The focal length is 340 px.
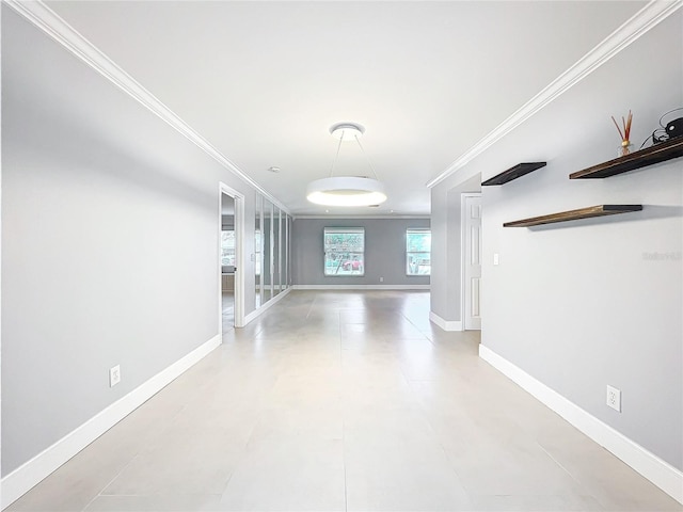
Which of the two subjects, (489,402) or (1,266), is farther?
(489,402)

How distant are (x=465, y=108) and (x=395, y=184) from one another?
125 inches

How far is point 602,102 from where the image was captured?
6.88 ft

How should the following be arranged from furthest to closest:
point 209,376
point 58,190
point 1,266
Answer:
point 209,376, point 58,190, point 1,266

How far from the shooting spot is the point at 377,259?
11055 millimetres

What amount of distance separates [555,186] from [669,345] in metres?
1.29

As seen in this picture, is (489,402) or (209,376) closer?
(489,402)

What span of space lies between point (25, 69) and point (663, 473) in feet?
12.3

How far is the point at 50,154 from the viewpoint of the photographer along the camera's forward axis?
1816 millimetres

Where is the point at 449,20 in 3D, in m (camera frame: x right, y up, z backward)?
(0.57, 1.24, -1.78)

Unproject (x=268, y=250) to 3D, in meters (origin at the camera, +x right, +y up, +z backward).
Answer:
(-1.59, 0.13, -7.38)

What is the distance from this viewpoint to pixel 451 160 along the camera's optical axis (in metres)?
4.38

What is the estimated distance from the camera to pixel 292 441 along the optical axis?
209 cm

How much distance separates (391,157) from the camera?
430cm

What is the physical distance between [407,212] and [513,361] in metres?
7.72

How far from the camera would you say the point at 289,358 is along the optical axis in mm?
3732

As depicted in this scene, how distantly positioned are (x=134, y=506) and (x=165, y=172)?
2.47 meters

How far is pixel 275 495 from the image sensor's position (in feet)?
5.34

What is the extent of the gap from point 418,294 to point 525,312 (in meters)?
6.84

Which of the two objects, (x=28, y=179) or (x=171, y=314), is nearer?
(x=28, y=179)

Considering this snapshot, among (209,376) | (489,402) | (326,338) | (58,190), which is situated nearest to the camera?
(58,190)

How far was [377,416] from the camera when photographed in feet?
7.89

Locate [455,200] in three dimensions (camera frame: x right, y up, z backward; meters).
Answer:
(1.70, 0.84, -5.07)
